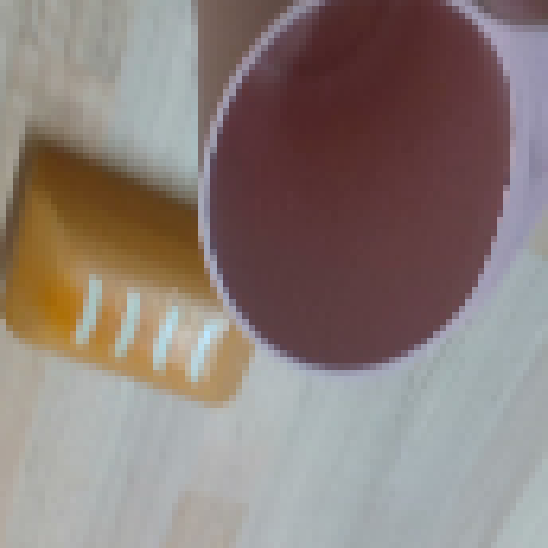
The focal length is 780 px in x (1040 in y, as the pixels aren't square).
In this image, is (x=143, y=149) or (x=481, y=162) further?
(x=143, y=149)

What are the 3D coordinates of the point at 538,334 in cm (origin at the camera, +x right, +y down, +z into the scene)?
(11.6, 2.0, 34.3)

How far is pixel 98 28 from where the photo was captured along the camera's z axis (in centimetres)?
26.8

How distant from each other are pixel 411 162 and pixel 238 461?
0.164m

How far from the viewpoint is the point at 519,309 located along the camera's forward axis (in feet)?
1.099

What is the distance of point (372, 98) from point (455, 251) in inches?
2.45

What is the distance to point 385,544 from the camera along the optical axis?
0.396m

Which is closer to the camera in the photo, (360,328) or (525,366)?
(360,328)

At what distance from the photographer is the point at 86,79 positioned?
276 mm

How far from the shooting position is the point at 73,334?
0.286m

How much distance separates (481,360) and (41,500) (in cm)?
19.8

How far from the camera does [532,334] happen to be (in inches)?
13.49

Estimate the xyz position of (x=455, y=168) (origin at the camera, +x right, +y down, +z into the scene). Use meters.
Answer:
(0.051, -0.022, 0.216)

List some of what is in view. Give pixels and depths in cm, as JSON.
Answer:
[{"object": "empty mug", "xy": [372, 168], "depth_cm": 23.9}]

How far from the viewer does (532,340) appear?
344 mm

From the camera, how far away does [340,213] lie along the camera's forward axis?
0.761 ft

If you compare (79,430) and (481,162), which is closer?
(481,162)

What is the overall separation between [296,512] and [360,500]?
0.031 m
